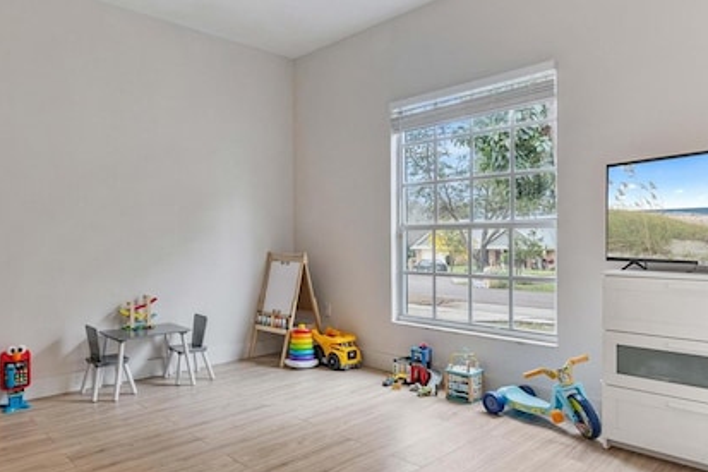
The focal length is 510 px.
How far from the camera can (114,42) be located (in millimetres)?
3843

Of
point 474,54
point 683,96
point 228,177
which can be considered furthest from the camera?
point 228,177

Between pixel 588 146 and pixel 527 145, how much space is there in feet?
1.50

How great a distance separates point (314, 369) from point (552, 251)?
2.16 metres

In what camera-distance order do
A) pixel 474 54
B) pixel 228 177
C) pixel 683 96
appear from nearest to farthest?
pixel 683 96 → pixel 474 54 → pixel 228 177

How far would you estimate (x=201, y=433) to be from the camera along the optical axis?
2933 millimetres

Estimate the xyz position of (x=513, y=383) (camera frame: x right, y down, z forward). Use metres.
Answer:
(1.10, 1.05, 3.76)

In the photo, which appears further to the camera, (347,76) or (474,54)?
(347,76)

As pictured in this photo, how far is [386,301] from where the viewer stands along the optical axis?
454 cm

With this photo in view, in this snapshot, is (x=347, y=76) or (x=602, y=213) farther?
(x=347, y=76)

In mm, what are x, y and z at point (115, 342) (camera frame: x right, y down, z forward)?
(-1909, 850, 3805)

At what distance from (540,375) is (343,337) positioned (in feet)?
5.54

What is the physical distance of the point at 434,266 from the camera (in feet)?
14.3

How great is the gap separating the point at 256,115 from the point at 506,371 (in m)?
3.17

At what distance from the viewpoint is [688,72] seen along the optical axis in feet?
10.2

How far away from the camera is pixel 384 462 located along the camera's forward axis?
2668 mm

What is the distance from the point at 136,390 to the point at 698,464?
3449mm

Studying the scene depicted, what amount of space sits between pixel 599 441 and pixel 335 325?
2.47 metres

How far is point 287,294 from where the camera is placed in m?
4.71

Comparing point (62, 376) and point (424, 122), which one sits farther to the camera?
point (424, 122)

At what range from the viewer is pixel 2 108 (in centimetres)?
326

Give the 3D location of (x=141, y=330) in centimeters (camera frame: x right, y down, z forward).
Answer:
(-165, 73, 370)

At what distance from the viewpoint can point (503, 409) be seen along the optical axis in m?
3.47
